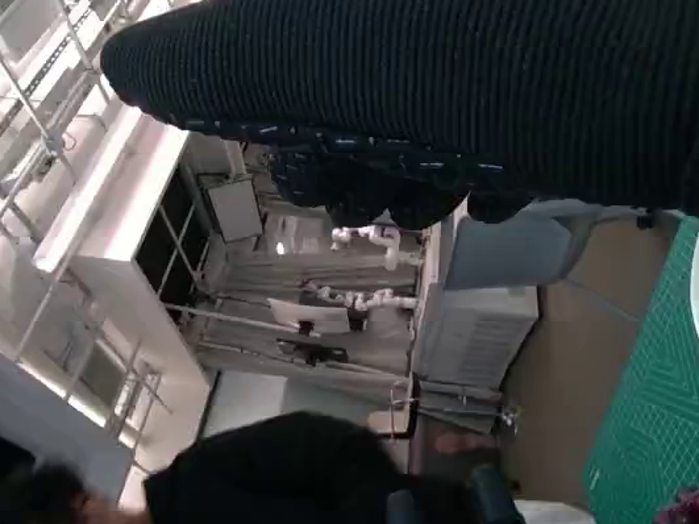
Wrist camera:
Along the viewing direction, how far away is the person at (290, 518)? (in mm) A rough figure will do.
739 mm
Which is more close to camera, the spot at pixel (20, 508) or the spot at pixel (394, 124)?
the spot at pixel (394, 124)
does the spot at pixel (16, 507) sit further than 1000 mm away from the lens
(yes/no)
no
